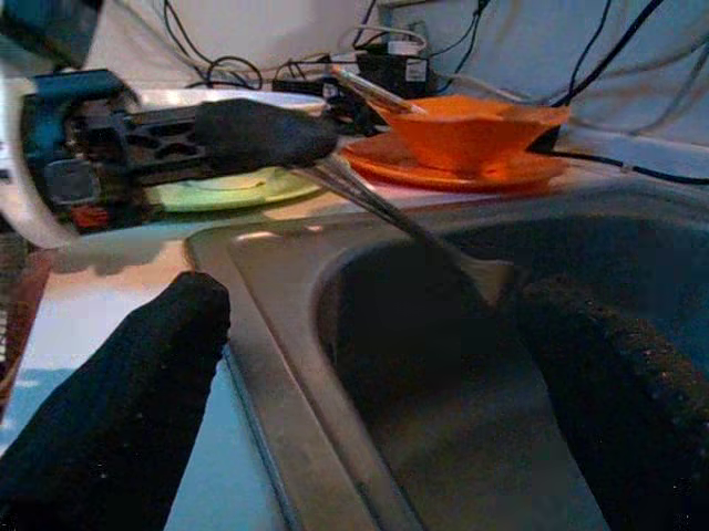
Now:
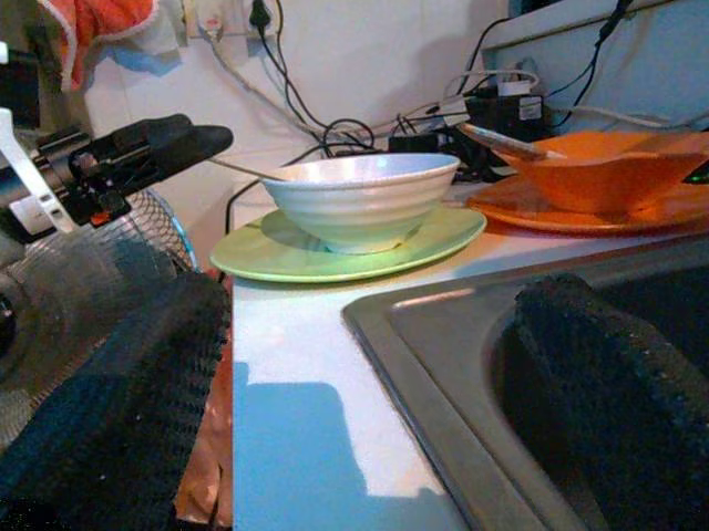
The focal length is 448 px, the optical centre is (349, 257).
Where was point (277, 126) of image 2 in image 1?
[156, 55]
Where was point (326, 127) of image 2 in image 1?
[211, 63]
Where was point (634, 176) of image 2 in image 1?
[484, 138]
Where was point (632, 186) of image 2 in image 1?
[482, 148]
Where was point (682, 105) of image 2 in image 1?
[540, 84]
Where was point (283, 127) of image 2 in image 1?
[162, 57]
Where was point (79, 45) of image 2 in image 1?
out of view
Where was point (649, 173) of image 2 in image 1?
[497, 136]
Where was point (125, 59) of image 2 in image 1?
out of view
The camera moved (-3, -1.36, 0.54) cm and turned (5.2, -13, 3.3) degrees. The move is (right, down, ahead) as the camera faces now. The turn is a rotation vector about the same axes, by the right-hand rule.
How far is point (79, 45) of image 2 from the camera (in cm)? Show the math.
Match in image 1: out of view, so can't triangulate
Depth ≈ 69.5 cm
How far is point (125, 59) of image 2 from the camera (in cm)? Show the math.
Match in image 1: out of view, so can't triangulate
Depth ≈ 74.7 cm
